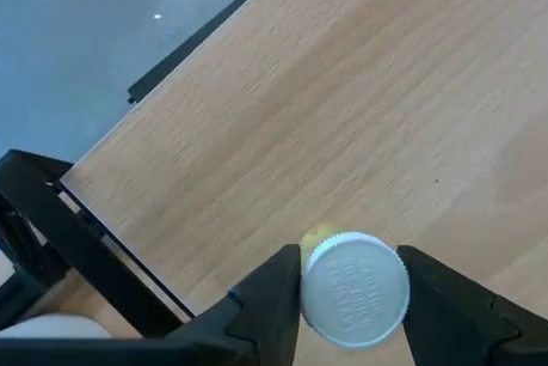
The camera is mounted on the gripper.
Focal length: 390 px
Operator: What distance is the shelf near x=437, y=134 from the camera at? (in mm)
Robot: 157
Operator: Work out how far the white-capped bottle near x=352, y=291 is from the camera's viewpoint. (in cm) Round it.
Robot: 9
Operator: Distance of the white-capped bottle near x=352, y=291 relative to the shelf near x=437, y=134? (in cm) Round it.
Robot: 9
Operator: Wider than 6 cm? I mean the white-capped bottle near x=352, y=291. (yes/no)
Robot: no
